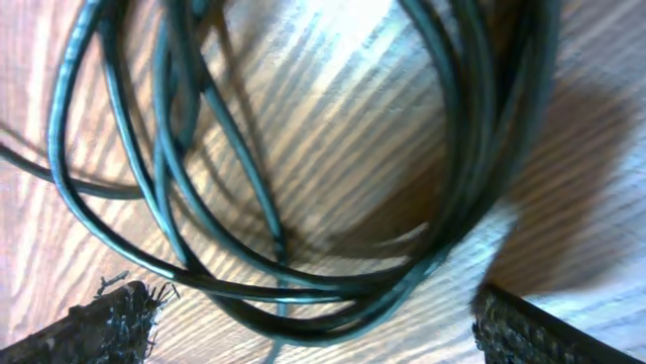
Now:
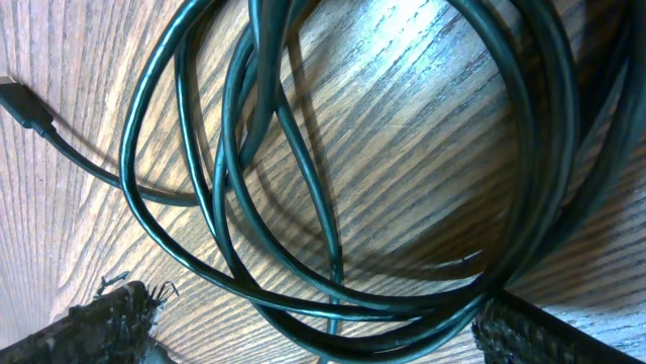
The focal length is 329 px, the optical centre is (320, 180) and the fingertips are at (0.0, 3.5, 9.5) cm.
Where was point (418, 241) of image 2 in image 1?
[351, 213]
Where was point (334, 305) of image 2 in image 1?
[284, 290]
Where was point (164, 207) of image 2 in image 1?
[105, 201]
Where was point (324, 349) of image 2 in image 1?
[279, 332]
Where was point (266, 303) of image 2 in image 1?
[219, 293]
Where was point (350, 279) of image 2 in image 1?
[296, 260]
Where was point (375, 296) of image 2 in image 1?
[323, 277]
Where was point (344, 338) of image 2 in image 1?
[297, 320]
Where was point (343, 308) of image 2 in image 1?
[293, 292]
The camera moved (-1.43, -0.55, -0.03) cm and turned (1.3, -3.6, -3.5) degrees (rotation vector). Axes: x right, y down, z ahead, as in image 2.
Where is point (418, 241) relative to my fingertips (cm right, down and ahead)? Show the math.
Same point in image 1: (351, 213)
Lens distortion: small
Corrected for the turn = (351, 213) rotated by (-1.3, 3.6, 3.5) degrees = (370, 223)
Disparity in x = 370 - 418 = -48 px
Pixels from centre = 370 - 320 = 50 px
Depth = (focal length · move right - pixels from centre · move ahead) / disparity = (329 · (-1.43) - 50 · (-0.03)) / (-48) = (-470.47 - (-1.5)) / (-48) = -468.97 / (-48) = 9.8 cm
Right of the camera = (x - centre x) · depth / focal length = (418 - 320) · 9.8 / 329 = 2.9 cm
Down from the camera = (y - centre y) · depth / focal length = (241 - 180) · 9.8 / 329 = 1.8 cm
From the fingertips = (right, down, depth) - fingertips = (2.9, 1.8, 9.8) - (0.0, 3.5, 9.5) = (2.9, -1.7, 0.3) cm
Between the fingers? maybe
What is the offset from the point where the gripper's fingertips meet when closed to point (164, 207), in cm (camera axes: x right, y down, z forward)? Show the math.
Same point in image 1: (105, 201)
Lens distortion: small
Corrected for the turn = (105, 201) rotated by (-1.3, 3.6, 3.5) degrees = (132, 195)
Disparity in x = 132 - 164 = -32 px
Pixels from centre = 132 - 320 = -188 px
Depth = (focal length · move right - pixels from centre · move ahead) / disparity = (329 · (-1.43) - (-188) · (-0.03)) / (-32) = (-470.47 - 5.64) / (-32) = -476.11 / (-32) = 14.9 cm
Right of the camera = (x - centre x) · depth / focal length = (164 - 320) · 14.9 / 329 = -7.1 cm
Down from the camera = (y - centre y) · depth / focal length = (207 - 180) · 14.9 / 329 = 1.2 cm
From the fingertips = (right, down, depth) - fingertips = (-7.1, 1.2, 14.9) - (0.0, 3.5, 9.5) = (-7.1, -2.3, 5.4) cm
Between the fingers? no
